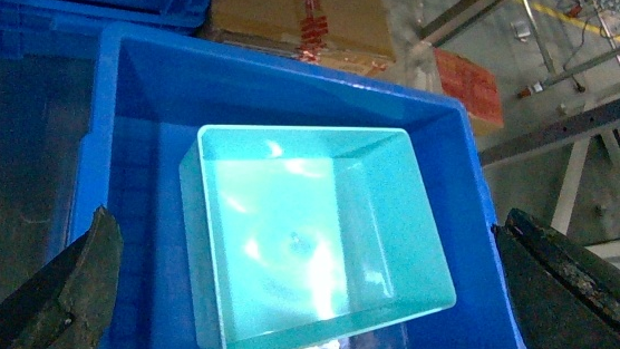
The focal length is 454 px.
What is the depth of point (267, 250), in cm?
58.8
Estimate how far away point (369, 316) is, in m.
0.570
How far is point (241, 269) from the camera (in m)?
0.563
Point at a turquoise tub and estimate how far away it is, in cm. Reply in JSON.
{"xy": [313, 238], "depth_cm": 62.8}
